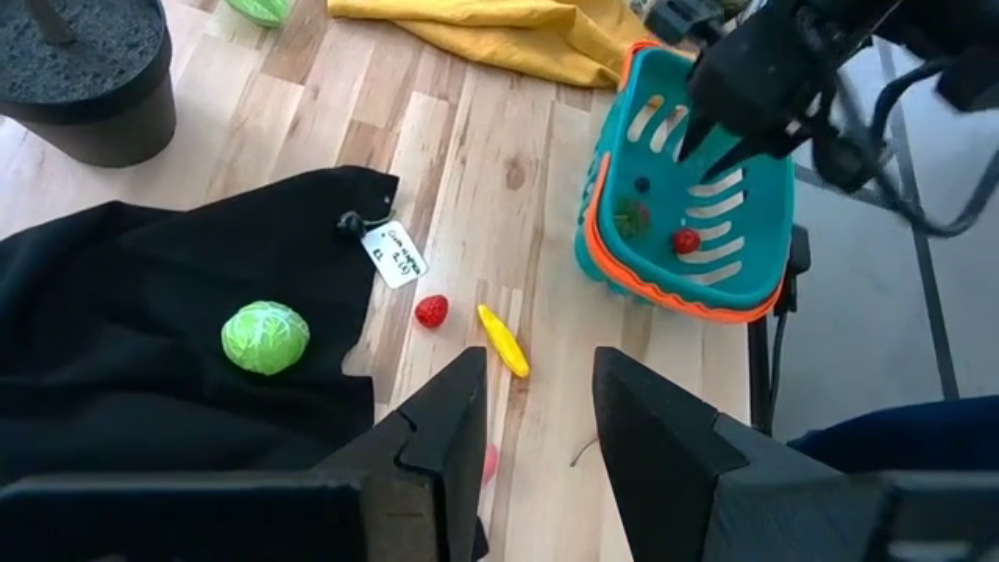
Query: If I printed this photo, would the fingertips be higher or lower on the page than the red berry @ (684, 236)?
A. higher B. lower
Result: B. lower
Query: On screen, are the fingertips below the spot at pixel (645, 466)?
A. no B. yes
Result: A. no
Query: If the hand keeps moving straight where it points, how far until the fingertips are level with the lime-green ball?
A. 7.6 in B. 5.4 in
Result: A. 7.6 in
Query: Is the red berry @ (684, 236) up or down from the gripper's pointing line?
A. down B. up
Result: A. down
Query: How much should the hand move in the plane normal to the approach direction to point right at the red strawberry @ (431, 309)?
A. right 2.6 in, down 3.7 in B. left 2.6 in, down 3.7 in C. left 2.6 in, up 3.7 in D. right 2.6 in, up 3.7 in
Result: B. left 2.6 in, down 3.7 in
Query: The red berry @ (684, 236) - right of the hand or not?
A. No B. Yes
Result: B. Yes
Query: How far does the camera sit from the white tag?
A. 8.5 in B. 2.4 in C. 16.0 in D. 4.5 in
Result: C. 16.0 in
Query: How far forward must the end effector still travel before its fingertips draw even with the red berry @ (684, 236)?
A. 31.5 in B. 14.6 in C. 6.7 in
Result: B. 14.6 in
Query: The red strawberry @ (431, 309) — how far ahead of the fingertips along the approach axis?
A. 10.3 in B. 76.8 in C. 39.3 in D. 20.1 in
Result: A. 10.3 in
